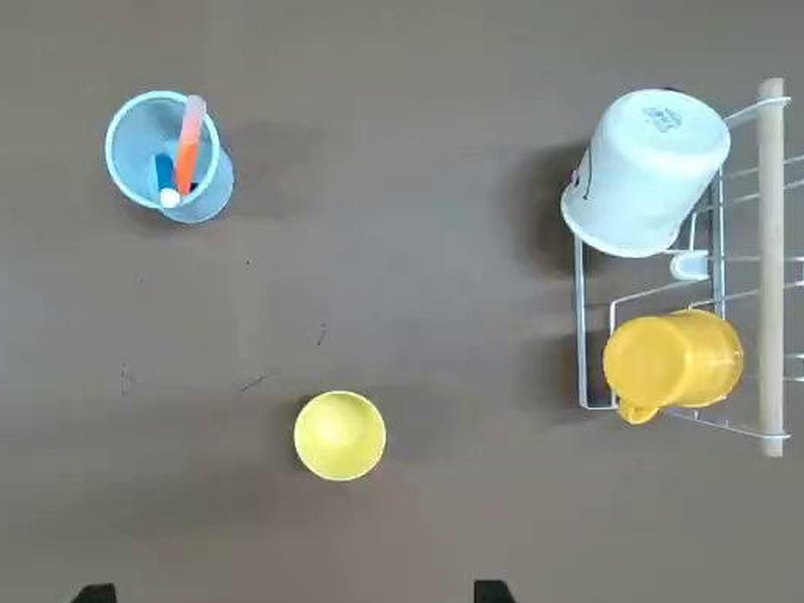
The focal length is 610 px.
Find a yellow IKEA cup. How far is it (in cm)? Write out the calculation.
Position in the image: (339, 433)
Edges: (292, 436), (386, 436)
Size in the image = 386 - 292 = 94 px
Real size ~ 8.0 cm
Distance = focal length * real size / size in the image = 610 * 8.0 / 94 = 51.9 cm
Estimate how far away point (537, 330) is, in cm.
57.2
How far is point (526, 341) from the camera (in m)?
0.57
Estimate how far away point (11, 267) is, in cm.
57.7
